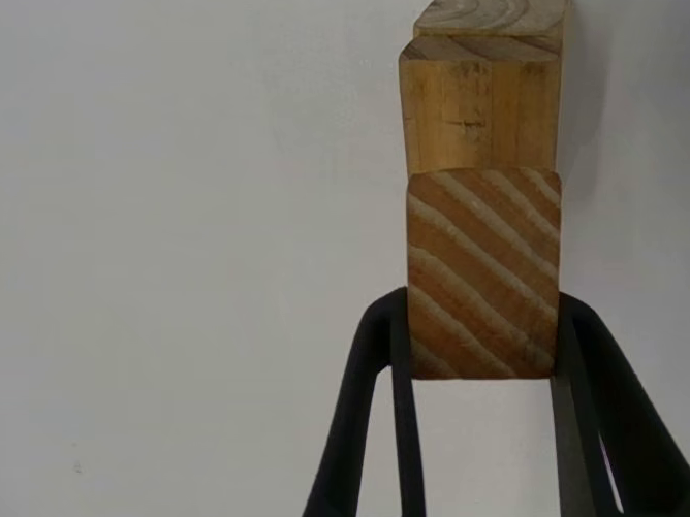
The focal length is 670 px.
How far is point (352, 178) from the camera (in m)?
0.195
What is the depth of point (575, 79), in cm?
15.9
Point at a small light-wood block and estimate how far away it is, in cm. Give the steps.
Pixel: (482, 212)
Edges: (483, 169), (483, 378)
Apparent size = 378 − 169 = 209 px
Physical size ≈ 3.4 cm
Distance from the camera = focal length × physical size ÷ apparent size = 670 × 3.4 ÷ 209 = 10.9 cm
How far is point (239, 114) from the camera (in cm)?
19.1
